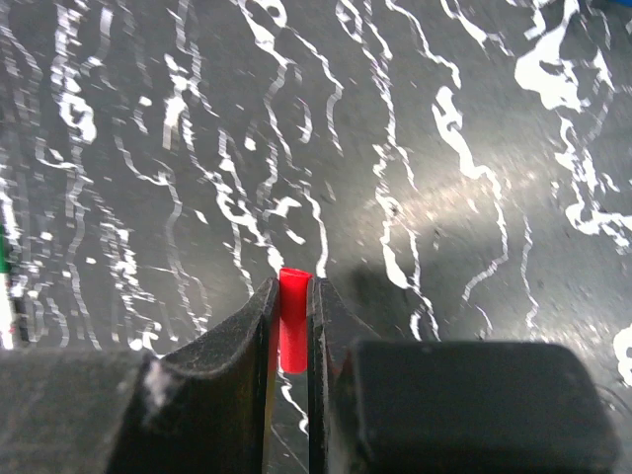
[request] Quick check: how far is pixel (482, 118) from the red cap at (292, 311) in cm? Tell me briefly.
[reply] 15.4 cm or so.
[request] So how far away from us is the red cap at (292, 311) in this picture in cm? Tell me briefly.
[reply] The depth is 14.1 cm.
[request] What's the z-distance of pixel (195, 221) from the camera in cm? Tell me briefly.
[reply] About 26.6 cm from the camera.
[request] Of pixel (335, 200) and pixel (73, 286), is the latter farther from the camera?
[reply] yes
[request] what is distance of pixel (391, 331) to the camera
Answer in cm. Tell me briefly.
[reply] Roughly 22.8 cm from the viewpoint.
